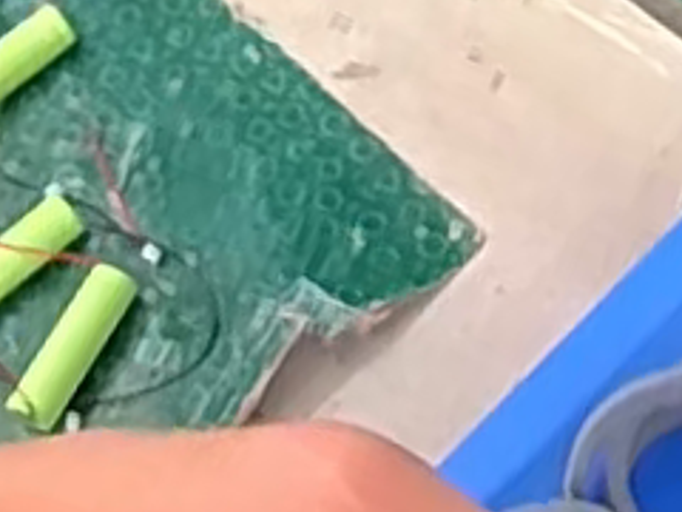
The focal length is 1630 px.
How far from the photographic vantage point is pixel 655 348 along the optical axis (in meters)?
0.418

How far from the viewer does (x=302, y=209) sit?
48.4cm

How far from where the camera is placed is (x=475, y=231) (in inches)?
18.71

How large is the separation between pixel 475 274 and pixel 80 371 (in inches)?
4.54

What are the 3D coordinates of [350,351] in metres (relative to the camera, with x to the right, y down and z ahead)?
(0.003, 0.027, 0.458)

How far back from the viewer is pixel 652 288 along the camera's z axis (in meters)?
0.422

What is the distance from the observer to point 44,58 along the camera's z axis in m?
0.512

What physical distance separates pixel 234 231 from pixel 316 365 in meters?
0.053

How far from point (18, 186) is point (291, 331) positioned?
0.107 meters

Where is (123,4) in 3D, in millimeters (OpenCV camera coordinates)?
(-68, -79, 524)

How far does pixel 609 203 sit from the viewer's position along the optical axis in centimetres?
47.5

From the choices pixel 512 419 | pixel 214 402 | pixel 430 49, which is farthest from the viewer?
pixel 430 49

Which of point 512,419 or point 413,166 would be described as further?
point 413,166

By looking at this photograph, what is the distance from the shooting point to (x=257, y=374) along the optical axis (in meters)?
0.457

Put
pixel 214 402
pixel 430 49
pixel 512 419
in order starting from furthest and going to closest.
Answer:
pixel 430 49 → pixel 214 402 → pixel 512 419

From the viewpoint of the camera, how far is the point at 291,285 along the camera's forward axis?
472 millimetres

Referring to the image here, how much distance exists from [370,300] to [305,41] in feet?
0.303

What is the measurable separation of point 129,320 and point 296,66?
0.313 feet

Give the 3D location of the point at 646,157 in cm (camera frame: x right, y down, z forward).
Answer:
(9.0, -2.9, 47.9)

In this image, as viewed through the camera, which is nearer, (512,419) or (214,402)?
(512,419)

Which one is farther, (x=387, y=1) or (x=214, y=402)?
(x=387, y=1)

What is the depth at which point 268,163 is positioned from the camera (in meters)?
0.494

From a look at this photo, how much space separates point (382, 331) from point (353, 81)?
0.085m
